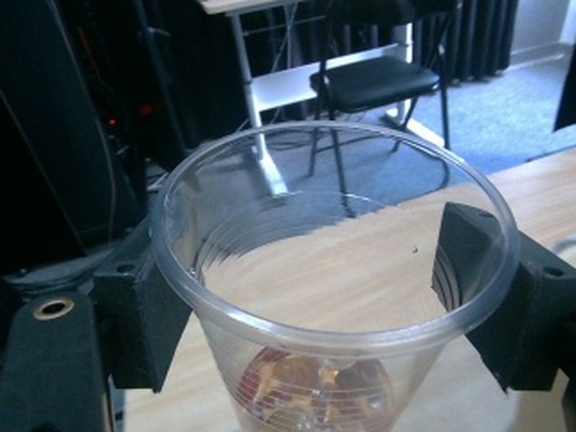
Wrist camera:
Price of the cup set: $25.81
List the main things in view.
plastic cup, gripper jaws, tables, folding chair
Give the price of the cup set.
$25.81
Say which is nearer to the lens: the spot at (391,179) or the cup located at (333,261).
The spot at (391,179).
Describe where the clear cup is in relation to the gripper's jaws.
The clear cup is between the two black jaws of the gripper.
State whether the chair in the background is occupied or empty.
empty
More than 1000 millimeters between the camera and the spot at (218,85)?
Yes.
Which is closest to the camera between the spot at (564,144) and the spot at (252,135)?
The spot at (252,135).
Say the depth of the spot at (180,353). No need to be exact.
Around 339 millimeters.
